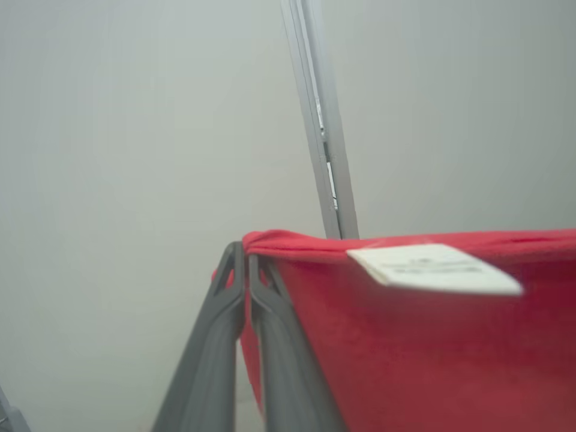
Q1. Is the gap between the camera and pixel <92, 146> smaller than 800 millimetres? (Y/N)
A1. Y.

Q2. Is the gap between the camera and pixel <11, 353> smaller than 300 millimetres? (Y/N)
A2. N.

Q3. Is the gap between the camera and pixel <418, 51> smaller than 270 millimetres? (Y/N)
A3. N.

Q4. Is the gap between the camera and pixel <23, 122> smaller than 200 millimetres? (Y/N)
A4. N.

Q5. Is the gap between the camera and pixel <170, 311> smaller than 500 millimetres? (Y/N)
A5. N.

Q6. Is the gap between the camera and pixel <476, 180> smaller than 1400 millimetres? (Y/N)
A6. Y.

